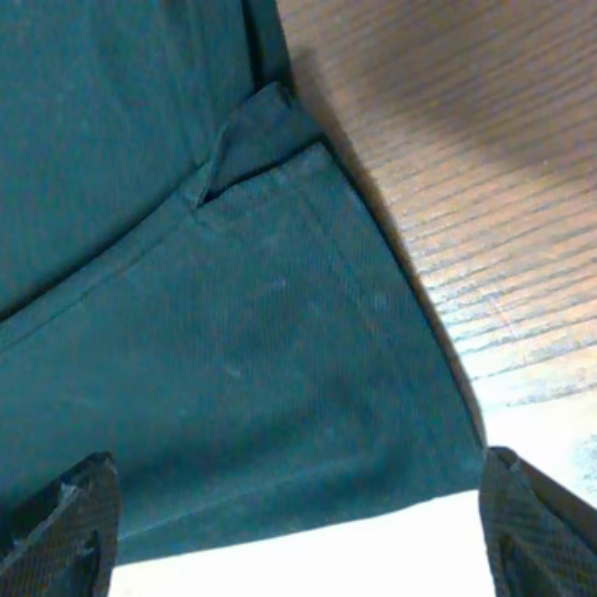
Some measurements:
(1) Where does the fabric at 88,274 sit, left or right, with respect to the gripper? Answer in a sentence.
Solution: Aligning the TCP with the fabric at 88,274 requires a shift to the left.
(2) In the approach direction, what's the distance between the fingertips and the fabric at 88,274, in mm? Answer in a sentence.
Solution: Only counting the approach direction, the fabric at 88,274 is forward of the fingertip plane by 129 mm.
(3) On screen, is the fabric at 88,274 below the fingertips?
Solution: No.
